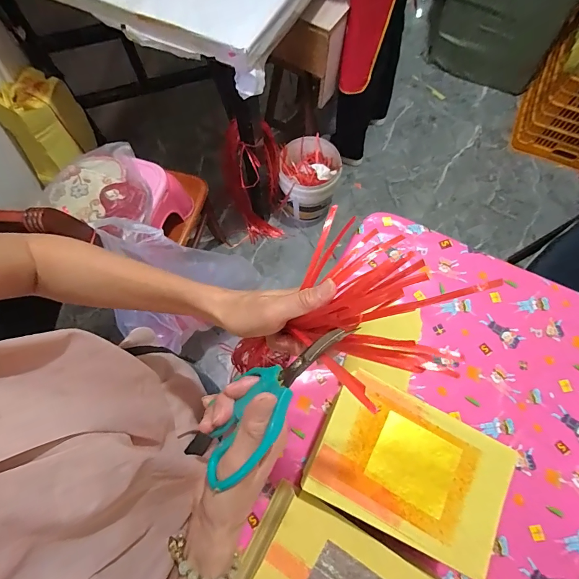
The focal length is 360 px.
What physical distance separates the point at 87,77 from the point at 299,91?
0.857 m

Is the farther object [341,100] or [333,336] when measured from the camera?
[341,100]

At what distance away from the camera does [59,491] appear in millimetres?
201

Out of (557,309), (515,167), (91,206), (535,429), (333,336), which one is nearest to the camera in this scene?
(333,336)

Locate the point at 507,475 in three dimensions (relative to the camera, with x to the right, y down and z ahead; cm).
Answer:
(27.6, 23.6, 45.1)

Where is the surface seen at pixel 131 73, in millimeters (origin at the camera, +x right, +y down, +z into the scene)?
(-606, -830, 1366)

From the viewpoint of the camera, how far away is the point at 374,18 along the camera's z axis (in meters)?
1.139

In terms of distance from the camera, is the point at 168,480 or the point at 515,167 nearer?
the point at 168,480

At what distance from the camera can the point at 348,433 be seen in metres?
0.475

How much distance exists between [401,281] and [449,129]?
5.876ft

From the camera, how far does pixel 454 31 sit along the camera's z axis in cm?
163.6

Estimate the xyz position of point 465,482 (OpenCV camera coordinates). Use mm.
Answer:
(224, 245, 451)

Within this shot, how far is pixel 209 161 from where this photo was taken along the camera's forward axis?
1.548 m

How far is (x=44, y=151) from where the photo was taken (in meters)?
1.347

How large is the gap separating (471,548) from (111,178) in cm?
102.9

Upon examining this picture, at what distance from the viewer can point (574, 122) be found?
4.789 feet

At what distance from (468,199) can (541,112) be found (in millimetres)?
436

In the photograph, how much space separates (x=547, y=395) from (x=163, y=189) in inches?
39.20

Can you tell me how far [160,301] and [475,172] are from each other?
1.722 m

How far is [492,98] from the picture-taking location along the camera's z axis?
5.817 feet

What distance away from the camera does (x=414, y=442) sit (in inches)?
18.56

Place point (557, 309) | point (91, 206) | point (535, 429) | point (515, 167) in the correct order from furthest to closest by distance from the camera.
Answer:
point (515, 167)
point (91, 206)
point (557, 309)
point (535, 429)

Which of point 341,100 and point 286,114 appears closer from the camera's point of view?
point 341,100
